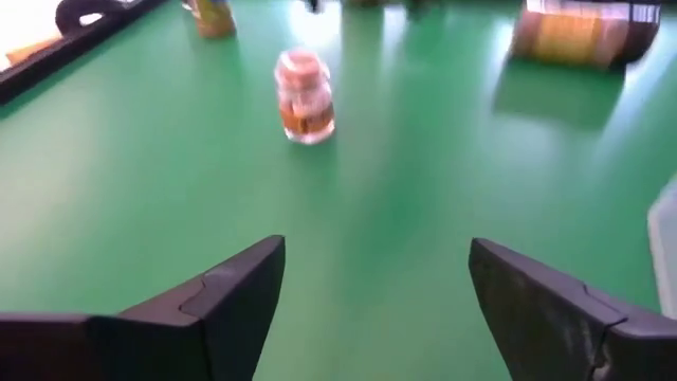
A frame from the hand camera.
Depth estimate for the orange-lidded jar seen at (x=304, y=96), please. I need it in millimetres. The orange-lidded jar seen at (x=304, y=96) sits about 236 millimetres away.
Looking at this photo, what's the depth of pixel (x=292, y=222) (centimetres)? Roughly 21.6 centimetres.
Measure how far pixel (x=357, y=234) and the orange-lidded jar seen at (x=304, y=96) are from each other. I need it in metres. 0.102 metres or so.
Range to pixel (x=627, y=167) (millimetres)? Around 232 millimetres.
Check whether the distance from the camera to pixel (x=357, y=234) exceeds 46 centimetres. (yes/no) No.
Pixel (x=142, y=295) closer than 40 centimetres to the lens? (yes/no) Yes.
